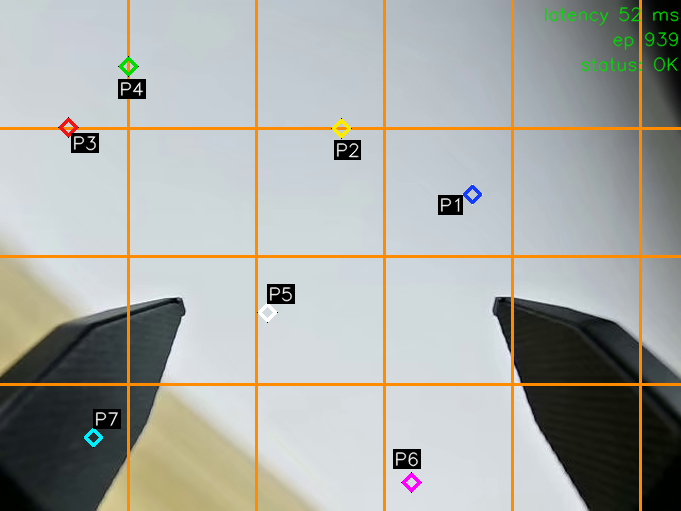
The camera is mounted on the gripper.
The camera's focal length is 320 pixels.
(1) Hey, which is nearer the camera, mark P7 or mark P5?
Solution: mark P7
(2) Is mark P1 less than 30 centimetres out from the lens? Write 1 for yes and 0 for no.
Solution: 0
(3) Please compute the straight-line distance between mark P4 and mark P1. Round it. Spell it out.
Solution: fifty-seven centimetres
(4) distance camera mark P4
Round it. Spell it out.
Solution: forty-eight centimetres
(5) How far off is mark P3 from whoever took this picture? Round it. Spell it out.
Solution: forty-eight centimetres
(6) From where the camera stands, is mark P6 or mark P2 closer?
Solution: mark P2
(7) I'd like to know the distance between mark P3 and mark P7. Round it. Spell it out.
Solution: sixty-one centimetres
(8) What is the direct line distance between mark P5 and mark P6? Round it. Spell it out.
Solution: forty-four centimetres
